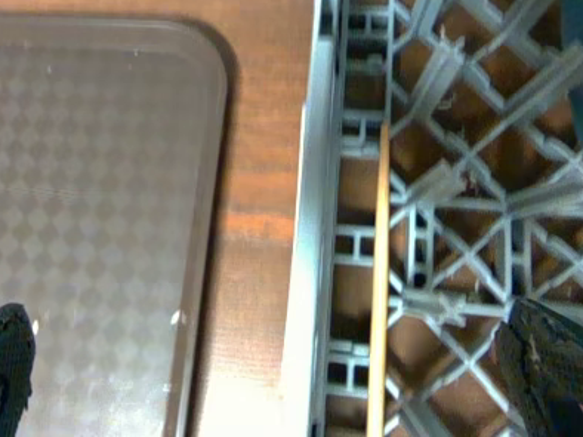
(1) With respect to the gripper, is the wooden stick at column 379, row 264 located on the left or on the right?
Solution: right
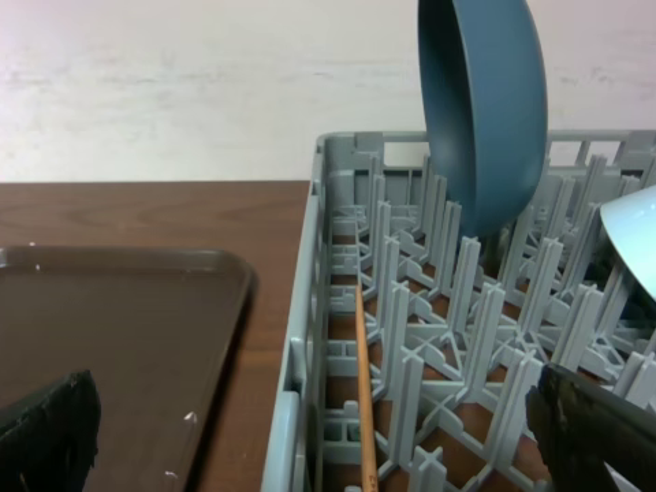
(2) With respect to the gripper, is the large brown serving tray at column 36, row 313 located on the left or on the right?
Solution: left
